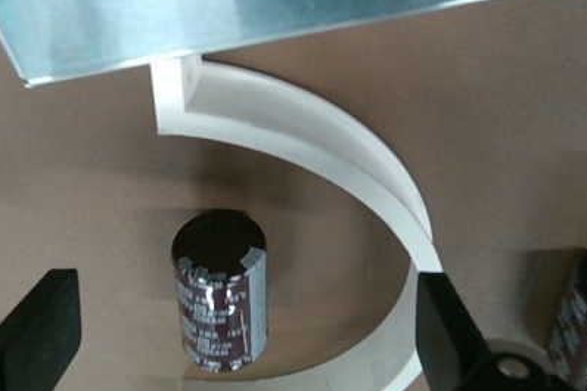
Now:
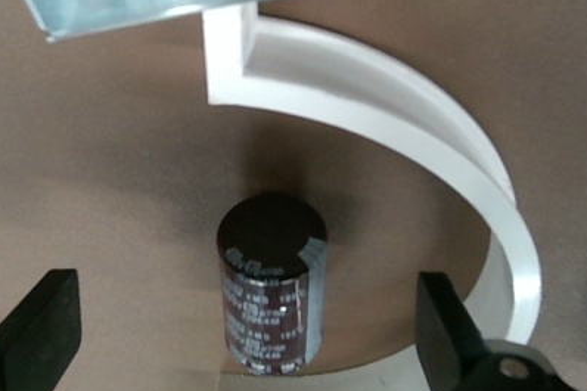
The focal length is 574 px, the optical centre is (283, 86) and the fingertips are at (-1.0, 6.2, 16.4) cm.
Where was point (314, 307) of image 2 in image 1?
[256, 309]
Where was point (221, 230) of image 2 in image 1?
[176, 243]
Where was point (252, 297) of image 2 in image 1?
[201, 299]
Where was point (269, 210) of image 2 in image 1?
[215, 224]
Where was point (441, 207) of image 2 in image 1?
[366, 222]
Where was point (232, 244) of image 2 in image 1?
[183, 253]
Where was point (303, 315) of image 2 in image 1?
[245, 314]
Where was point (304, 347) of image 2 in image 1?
[249, 345]
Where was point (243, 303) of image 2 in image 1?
[193, 305]
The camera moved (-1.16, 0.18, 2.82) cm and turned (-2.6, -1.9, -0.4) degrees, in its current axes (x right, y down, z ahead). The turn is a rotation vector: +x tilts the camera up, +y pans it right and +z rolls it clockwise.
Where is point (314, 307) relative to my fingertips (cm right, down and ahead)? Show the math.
Match in image 1: (256, 309)
Lens distortion: small
Without the rotation = (256, 309) rotated by (2.6, 1.9, 0.4) degrees = (274, 279)
Parallax in x = 274 - 314 = -40 px
Pixels from centre = 274 - 283 = -9 px
Depth = (focal length * move right - pixels from centre * move ahead) / parallax = (574 * (-1.16) - (-9) * 2.82) / (-40) = (-665.84 - (-25.38)) / (-40) = -640.46 / (-40) = 16.0 cm
Right of the camera = (x - centre x) * depth / focal length = (314 - 283) * 16.0 / 574 = 0.9 cm
Down from the camera = (y - centre y) * depth / focal length = (307 - 86) * 16.0 / 574 = 6.2 cm
From the fingertips = (right, down, depth) - fingertips = (0.9, 6.2, 16.0) - (-1.0, 6.2, 16.4) = (1.9, 0.0, -0.4) cm
Between the fingers? yes
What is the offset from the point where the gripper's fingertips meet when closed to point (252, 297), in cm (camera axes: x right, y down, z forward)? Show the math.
Match in image 1: (201, 299)
Lens distortion: small
Without the rotation = (201, 299) rotated by (2.6, 1.9, 0.4) degrees = (220, 269)
Parallax in x = 220 - 252 = -32 px
Pixels from centre = 220 - 283 = -63 px
Depth = (focal length * move right - pixels from centre * move ahead) / parallax = (574 * (-1.16) - (-63) * 2.82) / (-32) = (-665.84 - (-177.66)) / (-32) = -488.18 / (-32) = 15.3 cm
Right of the camera = (x - centre x) * depth / focal length = (252 - 283) * 15.3 / 574 = -0.8 cm
Down from the camera = (y - centre y) * depth / focal length = (297 - 86) * 15.3 / 574 = 5.6 cm
From the fingertips = (right, down, depth) - fingertips = (-0.8, 5.6, 15.3) - (-1.0, 6.2, 16.4) = (0.2, -0.6, -1.1) cm
Between the fingers? yes
